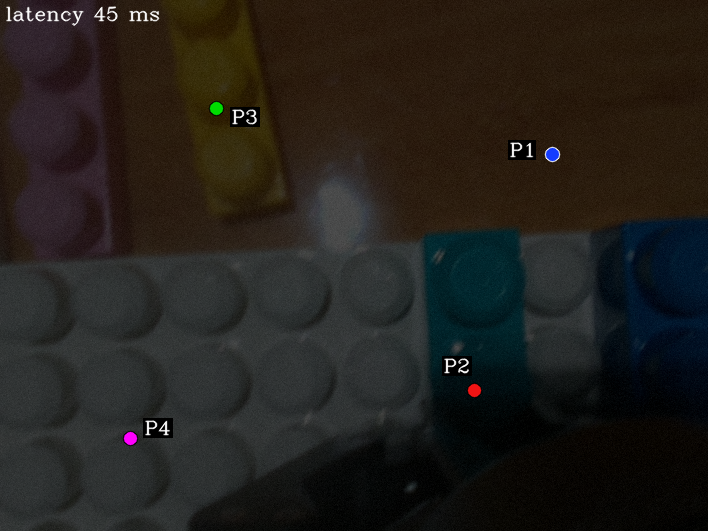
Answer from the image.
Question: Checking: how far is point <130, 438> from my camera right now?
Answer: 21.4cm

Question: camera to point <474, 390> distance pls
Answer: 17.3cm

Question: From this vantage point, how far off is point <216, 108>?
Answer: 24.8cm

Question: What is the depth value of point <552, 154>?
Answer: 27.5cm

